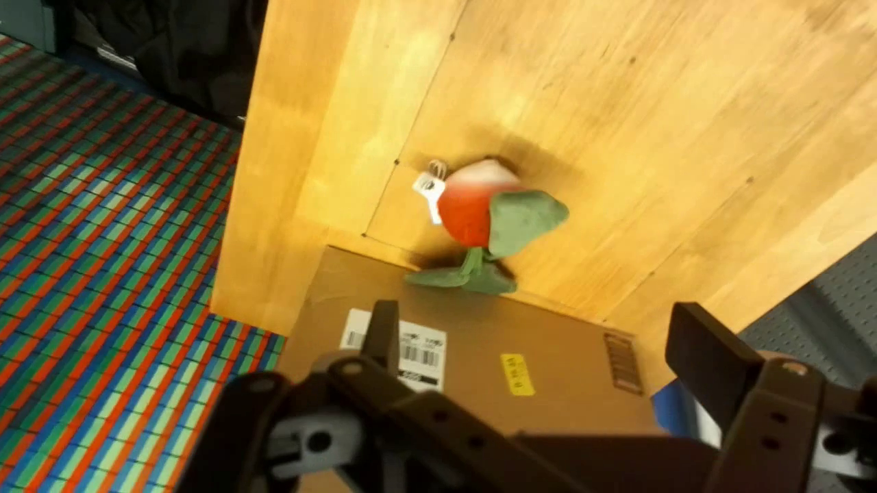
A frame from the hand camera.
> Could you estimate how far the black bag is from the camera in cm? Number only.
127.0
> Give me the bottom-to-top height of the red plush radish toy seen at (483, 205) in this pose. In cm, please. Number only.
7.2
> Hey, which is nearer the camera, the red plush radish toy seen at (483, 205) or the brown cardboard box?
red plush radish toy
